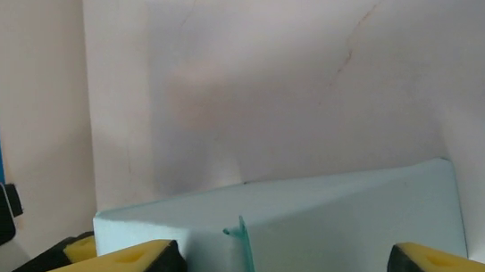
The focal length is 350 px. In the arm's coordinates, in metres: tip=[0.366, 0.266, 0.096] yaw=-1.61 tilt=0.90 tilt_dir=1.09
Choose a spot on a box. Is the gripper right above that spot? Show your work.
Box: pixel (345, 230)
Spot straight below the gripper: (284, 257)
Error right in the picture ≈ 0.006 m
Error up in the picture ≈ 0.004 m
Picture right, in the arm's axes = (cos(yaw), sin(yaw)) = (cos(-1.61), sin(-1.61)) = (-0.039, -0.999)
Picture up, in the arm's axes = (-sin(yaw), cos(yaw)) = (0.999, -0.039)
Move = error right * picture right + error up * picture up = 0.006 * (-0.039, -0.999) + 0.004 * (0.999, -0.039) = (0.004, -0.006) m
Goal = tip + move = (0.366, 0.266) + (0.004, -0.006) = (0.370, 0.260) m
Length of the move = sqrt(0.004^2 + (-0.006)^2) = 0.007 m
Lined up (within 0.02 m)? 0.007 < 0.02, so yes
